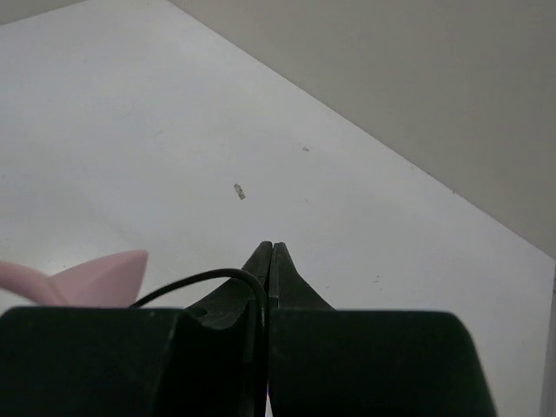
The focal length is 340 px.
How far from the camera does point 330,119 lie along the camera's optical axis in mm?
718

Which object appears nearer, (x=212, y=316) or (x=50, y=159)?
(x=212, y=316)

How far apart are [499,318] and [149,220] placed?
580 millimetres

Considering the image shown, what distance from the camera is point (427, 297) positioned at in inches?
21.47

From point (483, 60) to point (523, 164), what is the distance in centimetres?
20.0

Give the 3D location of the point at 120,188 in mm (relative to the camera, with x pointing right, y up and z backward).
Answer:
(-246, 27, -505)

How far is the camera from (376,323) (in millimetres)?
33

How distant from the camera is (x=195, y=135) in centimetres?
59.7

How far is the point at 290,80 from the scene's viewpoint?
75.1 centimetres

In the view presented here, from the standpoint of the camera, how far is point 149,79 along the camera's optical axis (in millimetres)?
642

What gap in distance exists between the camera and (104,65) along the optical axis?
63.0 cm

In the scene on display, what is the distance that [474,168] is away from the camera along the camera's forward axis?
0.646 meters

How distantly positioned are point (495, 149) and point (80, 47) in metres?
0.790

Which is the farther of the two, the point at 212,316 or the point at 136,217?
the point at 136,217

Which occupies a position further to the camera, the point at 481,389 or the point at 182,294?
the point at 182,294

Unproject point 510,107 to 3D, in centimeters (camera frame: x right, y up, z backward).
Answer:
(36.4, 16.0, -54.6)

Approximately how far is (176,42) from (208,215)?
0.432 meters
